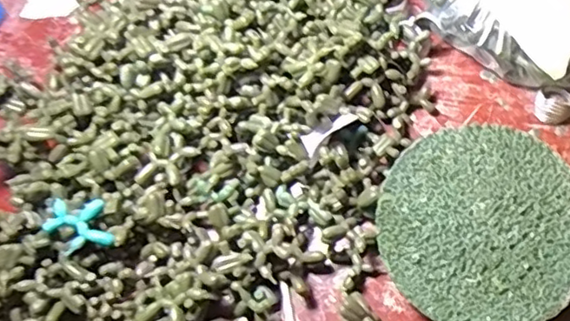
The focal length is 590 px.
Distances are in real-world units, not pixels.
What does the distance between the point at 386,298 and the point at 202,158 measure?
132 mm

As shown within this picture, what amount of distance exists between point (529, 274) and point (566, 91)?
114 mm

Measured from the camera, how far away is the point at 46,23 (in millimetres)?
427

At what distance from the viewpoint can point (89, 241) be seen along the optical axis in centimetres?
32.4

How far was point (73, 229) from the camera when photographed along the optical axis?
0.329 m

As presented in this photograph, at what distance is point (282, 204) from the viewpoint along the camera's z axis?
0.325 meters

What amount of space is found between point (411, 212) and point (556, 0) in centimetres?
14.4

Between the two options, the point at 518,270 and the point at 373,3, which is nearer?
the point at 518,270

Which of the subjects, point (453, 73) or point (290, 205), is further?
point (453, 73)

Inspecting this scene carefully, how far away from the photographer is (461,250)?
0.966 ft

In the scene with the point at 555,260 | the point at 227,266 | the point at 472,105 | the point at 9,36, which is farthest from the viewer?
the point at 9,36

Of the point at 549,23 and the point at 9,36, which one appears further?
the point at 9,36

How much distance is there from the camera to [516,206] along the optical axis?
0.297 meters

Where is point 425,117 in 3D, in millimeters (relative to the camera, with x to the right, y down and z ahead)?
(85, -26, 349)

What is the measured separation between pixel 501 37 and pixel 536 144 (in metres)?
0.065

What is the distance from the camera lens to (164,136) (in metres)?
0.342

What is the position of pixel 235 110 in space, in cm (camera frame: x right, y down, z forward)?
(-2.7, -2.9, 34.1)

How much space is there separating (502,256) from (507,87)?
4.40 inches

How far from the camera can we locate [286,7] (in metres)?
0.361

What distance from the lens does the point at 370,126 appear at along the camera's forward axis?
340 mm

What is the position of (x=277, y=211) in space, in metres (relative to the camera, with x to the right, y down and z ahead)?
(-0.003, 0.028, 0.331)

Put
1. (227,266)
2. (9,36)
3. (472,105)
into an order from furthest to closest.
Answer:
1. (9,36)
2. (472,105)
3. (227,266)

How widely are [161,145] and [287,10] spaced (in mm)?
110
